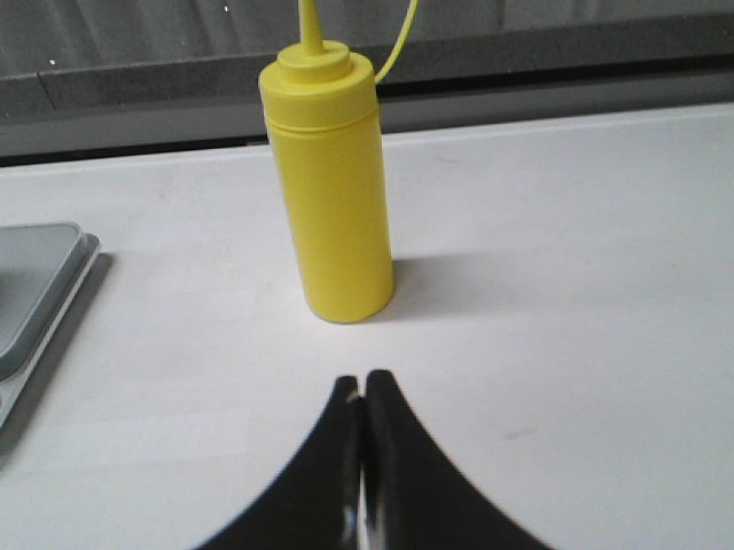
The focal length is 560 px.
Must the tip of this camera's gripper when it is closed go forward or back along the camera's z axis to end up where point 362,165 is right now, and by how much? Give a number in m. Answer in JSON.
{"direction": "forward", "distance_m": 0.200}

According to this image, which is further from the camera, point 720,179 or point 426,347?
point 720,179

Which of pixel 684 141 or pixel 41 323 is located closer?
pixel 41 323

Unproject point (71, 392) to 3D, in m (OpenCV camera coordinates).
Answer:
(-0.185, 0.083, 0.362)

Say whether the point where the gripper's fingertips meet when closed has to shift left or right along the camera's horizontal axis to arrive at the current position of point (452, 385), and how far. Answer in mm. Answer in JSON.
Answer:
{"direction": "right", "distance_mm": 51}

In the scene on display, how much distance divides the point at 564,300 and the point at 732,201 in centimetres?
18.7

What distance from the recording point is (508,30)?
1.744 ft

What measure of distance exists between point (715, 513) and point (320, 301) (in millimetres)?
245

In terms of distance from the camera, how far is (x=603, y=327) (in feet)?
1.207

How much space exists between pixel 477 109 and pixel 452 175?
110 millimetres

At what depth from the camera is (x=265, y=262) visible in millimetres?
451

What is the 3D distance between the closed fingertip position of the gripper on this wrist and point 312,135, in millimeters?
208

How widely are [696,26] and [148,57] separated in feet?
1.696

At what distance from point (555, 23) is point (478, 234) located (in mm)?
233

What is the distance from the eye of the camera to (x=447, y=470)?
0.078m

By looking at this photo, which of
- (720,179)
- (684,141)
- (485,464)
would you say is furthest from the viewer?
(684,141)

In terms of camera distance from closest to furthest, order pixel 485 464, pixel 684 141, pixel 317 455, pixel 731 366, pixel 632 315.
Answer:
pixel 317 455 → pixel 485 464 → pixel 731 366 → pixel 632 315 → pixel 684 141

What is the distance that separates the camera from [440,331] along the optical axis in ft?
1.241

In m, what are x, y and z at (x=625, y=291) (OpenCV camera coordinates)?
(0.180, 0.021, 0.391)

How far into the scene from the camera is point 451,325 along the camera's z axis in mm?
381

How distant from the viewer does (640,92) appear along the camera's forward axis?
0.576 m

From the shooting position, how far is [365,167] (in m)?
0.319

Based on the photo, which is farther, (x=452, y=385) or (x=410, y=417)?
(x=452, y=385)

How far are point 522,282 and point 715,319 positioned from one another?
0.120m

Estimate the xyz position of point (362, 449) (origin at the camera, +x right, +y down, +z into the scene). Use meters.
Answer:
(0.000, 0.029, 0.086)

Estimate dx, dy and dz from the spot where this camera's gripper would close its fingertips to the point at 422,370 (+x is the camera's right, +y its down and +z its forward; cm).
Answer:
(3.4, 3.7, 23.8)

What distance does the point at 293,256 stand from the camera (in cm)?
45.5
